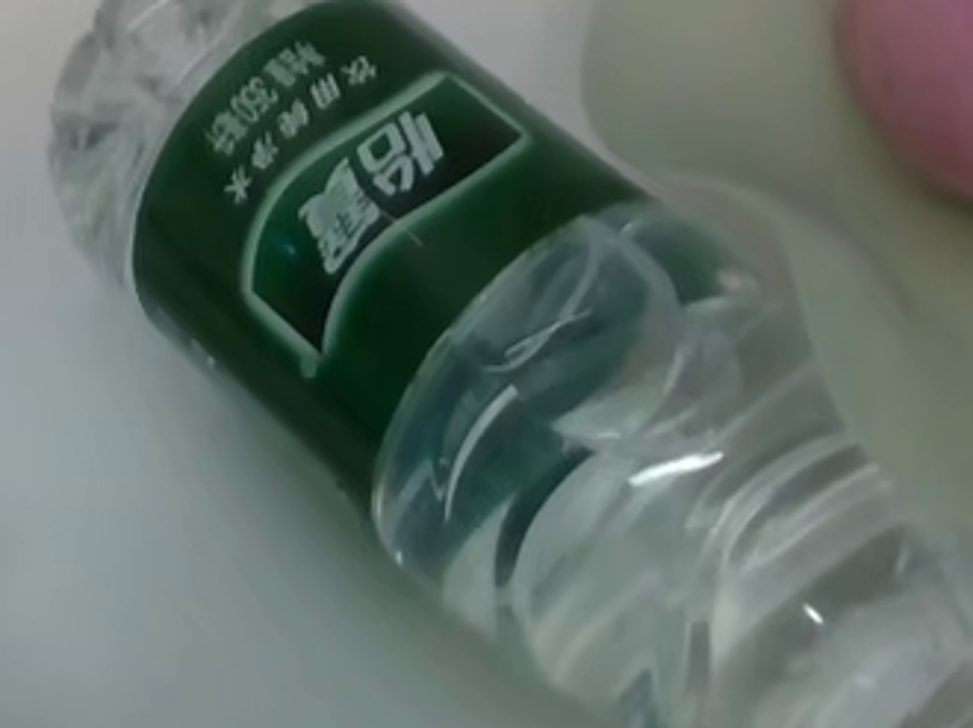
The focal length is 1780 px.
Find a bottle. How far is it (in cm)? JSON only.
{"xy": [567, 399], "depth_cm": 21.4}
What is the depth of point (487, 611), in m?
0.230
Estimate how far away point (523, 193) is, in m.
0.224
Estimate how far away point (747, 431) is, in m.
0.209
